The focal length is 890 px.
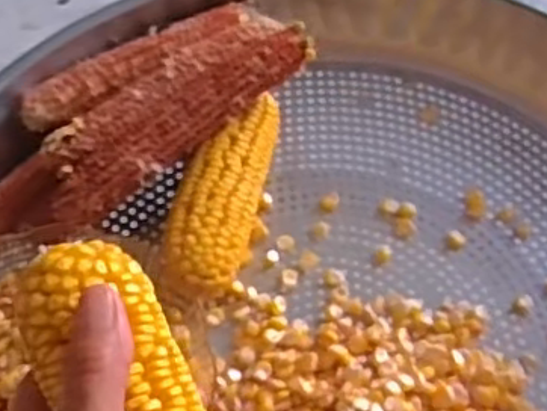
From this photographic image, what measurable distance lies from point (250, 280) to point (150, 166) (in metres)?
0.09

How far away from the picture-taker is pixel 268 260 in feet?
1.73

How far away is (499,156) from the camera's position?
55.9 cm

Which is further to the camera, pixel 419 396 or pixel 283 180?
pixel 283 180

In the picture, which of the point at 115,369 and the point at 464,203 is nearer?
the point at 115,369

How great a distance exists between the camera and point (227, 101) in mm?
504

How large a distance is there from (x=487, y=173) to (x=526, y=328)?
0.341ft

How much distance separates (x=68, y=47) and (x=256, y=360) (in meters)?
0.22

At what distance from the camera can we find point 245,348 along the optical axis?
493 mm

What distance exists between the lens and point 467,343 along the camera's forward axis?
49.1cm

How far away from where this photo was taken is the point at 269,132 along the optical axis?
1.748 ft

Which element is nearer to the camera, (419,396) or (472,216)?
(419,396)

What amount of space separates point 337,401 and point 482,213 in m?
0.15

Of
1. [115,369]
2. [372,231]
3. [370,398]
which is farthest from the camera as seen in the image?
[372,231]

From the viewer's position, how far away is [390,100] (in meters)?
0.58

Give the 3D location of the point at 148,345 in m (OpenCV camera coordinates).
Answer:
(-0.047, 0.053, 0.338)

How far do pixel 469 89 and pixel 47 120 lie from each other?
0.888 ft

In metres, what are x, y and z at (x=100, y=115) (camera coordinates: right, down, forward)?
(-0.100, -0.052, 0.516)

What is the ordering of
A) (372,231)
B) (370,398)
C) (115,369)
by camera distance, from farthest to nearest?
(372,231) > (370,398) > (115,369)

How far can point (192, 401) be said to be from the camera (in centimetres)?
34.1

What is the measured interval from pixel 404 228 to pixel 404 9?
0.14 m

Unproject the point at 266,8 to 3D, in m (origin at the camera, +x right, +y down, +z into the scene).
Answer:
(-0.004, -0.128, 0.575)

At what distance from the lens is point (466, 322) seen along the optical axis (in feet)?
1.65
